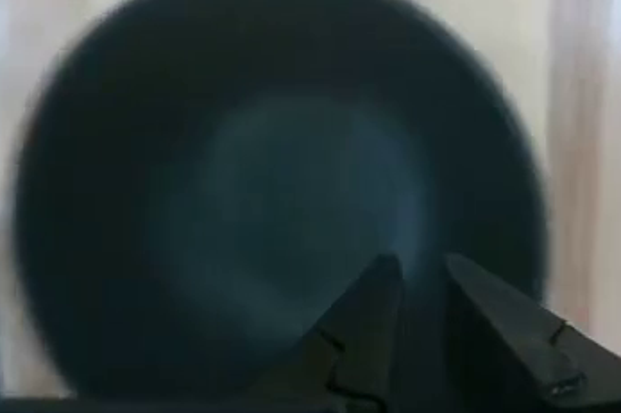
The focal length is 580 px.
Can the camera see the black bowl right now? Yes.
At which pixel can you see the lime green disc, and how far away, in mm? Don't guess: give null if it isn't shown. null
